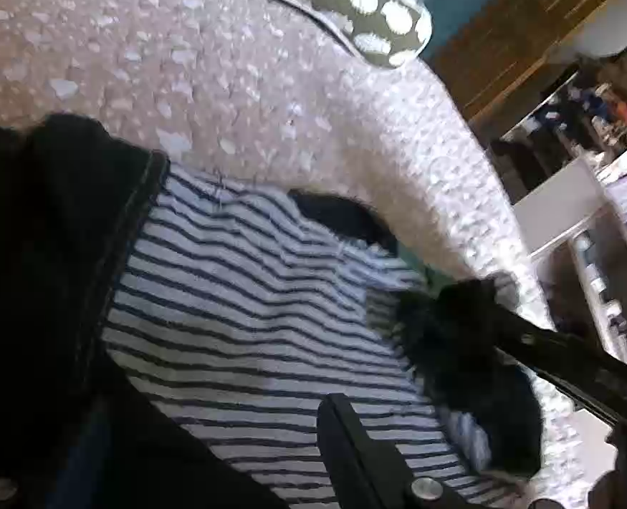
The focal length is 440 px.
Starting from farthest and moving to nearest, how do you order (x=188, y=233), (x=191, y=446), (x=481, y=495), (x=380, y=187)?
(x=380, y=187) > (x=481, y=495) > (x=188, y=233) > (x=191, y=446)

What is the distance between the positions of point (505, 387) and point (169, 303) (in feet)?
0.560

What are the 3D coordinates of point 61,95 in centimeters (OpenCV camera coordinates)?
(-10.9, -7.5, 16.5)

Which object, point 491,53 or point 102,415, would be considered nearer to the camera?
point 102,415

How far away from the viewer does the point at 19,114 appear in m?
0.146

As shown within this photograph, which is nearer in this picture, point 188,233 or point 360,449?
point 360,449

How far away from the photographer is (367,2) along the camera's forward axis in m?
0.413

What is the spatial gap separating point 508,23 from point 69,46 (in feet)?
10.197

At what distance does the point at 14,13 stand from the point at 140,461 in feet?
0.776

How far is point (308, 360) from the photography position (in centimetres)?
16.7

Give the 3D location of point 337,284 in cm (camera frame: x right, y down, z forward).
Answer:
(1.0, 1.3, 19.3)

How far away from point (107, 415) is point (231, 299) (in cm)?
6.7

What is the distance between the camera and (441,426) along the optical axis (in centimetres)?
20.4

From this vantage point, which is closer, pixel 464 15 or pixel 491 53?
pixel 491 53

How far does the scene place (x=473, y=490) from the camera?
19.9cm

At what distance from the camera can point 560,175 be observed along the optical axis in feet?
5.245

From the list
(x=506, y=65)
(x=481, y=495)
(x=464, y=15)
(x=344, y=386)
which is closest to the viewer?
(x=344, y=386)

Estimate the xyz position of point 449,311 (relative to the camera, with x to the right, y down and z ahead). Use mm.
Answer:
(72, 28, 222)

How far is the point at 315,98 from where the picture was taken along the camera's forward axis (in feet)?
1.100

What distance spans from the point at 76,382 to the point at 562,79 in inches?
101.21

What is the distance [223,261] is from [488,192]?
0.416m

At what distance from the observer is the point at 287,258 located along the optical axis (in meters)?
0.181

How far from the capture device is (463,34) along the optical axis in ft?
9.481
